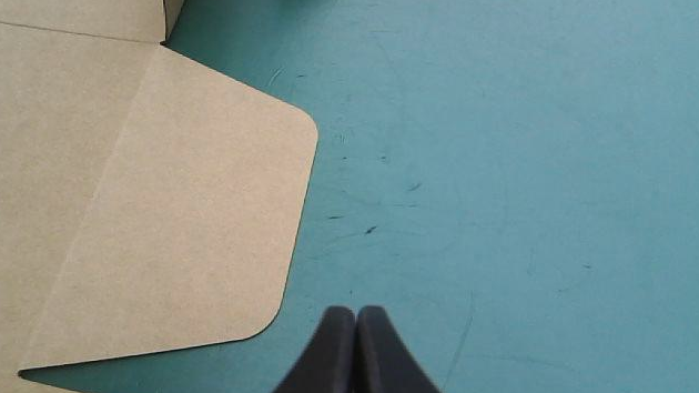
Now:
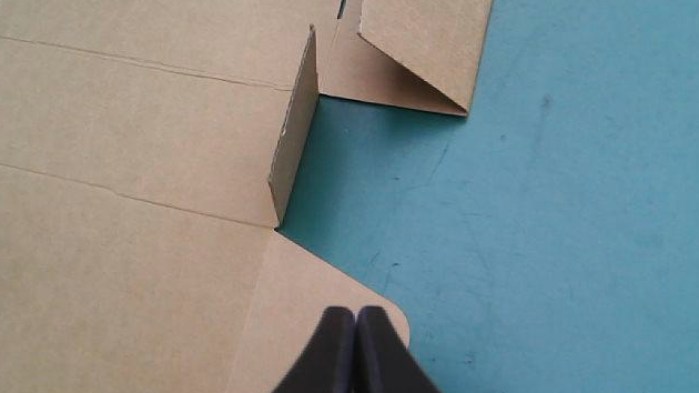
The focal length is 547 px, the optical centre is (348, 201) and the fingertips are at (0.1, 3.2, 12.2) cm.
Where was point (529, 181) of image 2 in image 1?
[436, 3]
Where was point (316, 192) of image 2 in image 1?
[210, 12]
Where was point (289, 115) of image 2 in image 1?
out of view
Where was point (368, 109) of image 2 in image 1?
out of view
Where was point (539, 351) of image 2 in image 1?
[455, 143]
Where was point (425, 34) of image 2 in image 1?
out of view
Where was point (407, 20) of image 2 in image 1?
out of view
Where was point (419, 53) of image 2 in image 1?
out of view
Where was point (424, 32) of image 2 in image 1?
out of view
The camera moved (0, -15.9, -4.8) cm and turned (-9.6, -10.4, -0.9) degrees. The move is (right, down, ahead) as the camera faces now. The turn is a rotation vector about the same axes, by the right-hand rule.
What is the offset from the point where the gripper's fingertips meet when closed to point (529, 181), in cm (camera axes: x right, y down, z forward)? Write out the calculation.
In image 1: (436, 3)
Lens distortion: small
Without the rotation = (436, 3) rotated by (9.6, 10.4, 0.9) degrees = (559, -120)
Disparity in y = -120 - 181 = -301 px
Pixels from centre = -120 - 201 = -321 px
Depth = (focal length * move down - pixels from centre * move ahead) / disparity = (547 * (-15.9) - (-321) * (-4.8)) / (-301) = (-8697.3 - 1540.8) / (-301) = -10238.1 / (-301) = 34.0 cm
Right of the camera = (x - centre x) * depth / focal length = (529 - 348) * 34.0 / 547 = 11.3 cm
Down from the camera = (y - centre y) * depth / focal length = (181 - 201) * 34.0 / 547 = -1.2 cm
Offset = (right, down, depth) - fingertips = (11.3, -1.2, 34.0) - (0.1, 3.2, 12.2) = (11.2, -4.4, 21.8) cm
Between the fingers? no
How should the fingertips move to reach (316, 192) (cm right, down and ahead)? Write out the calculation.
In image 1: (210, 12)
Lens distortion: small
Without the rotation = (210, 12) rotated by (9.6, 10.4, 0.9) degrees = (310, -92)
Disparity in y = -92 - 192 = -284 px
Pixels from centre = -92 - 201 = -293 px
Depth = (focal length * move down - pixels from centre * move ahead) / disparity = (547 * (-15.9) - (-293) * (-4.8)) / (-284) = (-8697.3 - 1406.4) / (-284) = -10103.7 / (-284) = 35.6 cm
Right of the camera = (x - centre x) * depth / focal length = (316 - 348) * 35.6 / 547 = -2.1 cm
Down from the camera = (y - centre y) * depth / focal length = (192 - 201) * 35.6 / 547 = -0.6 cm
Offset = (right, down, depth) - fingertips = (-2.1, -0.6, 35.6) - (0.1, 3.2, 12.2) = (-2.2, -3.8, 23.4) cm
Between the fingers? no
